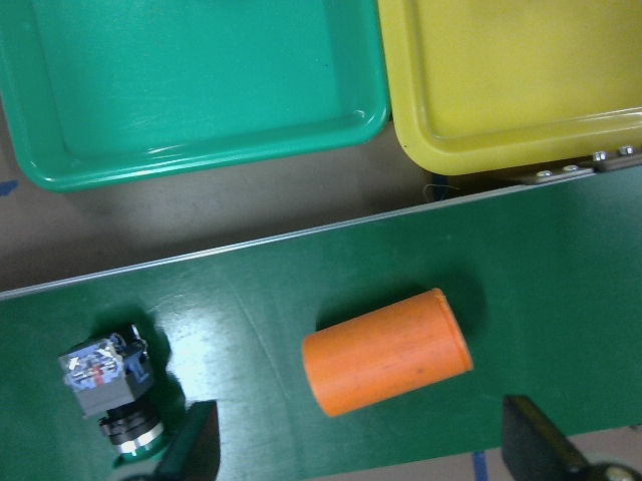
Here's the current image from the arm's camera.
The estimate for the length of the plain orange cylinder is 81 millimetres.
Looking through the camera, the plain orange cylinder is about 237 millimetres away.
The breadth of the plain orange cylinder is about 45 millimetres.
